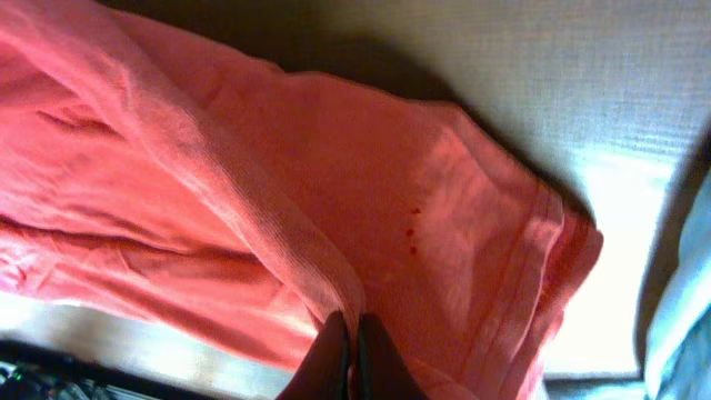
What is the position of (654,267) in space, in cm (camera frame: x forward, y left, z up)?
(18.7, -15.9, -3.6)

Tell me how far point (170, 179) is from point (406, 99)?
0.559 ft

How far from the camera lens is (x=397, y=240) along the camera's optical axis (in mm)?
183

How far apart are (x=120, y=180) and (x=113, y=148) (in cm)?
3.1

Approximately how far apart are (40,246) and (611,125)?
1.481 feet

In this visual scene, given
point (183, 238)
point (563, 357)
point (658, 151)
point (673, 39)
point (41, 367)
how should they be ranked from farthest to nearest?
point (41, 367)
point (183, 238)
point (563, 357)
point (658, 151)
point (673, 39)

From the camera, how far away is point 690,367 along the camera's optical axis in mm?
196

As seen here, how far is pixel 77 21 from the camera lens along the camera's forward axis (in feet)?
0.564

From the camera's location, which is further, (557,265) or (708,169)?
(557,265)

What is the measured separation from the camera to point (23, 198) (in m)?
0.315

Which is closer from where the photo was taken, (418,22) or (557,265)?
(418,22)

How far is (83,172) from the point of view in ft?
0.894

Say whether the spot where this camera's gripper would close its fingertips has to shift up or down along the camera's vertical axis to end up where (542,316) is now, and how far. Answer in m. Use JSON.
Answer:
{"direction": "down", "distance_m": 0.029}

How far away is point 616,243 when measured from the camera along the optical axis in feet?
0.614

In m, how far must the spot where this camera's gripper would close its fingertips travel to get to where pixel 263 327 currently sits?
0.228

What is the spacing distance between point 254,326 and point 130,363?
0.276 m

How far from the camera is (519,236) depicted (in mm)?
183

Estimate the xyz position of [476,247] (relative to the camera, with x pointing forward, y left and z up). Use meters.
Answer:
(0.183, -0.063, -0.025)

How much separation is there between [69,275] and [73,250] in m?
0.052

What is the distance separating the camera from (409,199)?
17.9cm

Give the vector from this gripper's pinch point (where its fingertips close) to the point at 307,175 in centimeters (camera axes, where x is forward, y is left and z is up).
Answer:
(9.1, 2.3, 4.7)

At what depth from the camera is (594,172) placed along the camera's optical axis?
17.1 cm

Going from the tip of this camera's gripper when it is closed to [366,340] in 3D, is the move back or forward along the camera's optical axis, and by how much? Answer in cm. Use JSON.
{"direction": "back", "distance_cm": 2.1}

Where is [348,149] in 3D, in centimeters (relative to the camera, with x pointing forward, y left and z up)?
(18.2, 0.2, 2.5)

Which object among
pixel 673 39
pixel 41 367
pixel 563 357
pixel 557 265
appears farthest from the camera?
pixel 41 367

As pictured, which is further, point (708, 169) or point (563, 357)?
point (563, 357)

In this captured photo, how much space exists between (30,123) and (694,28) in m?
0.384
